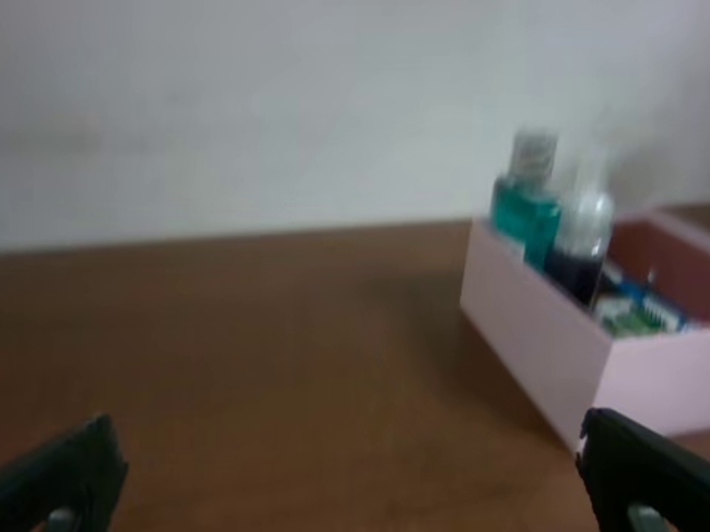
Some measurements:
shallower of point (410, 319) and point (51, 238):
point (410, 319)
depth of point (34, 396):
13.8 in
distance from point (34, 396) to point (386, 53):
19.3 in
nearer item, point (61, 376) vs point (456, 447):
point (456, 447)
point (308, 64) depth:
21.8 in
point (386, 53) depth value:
22.3 in
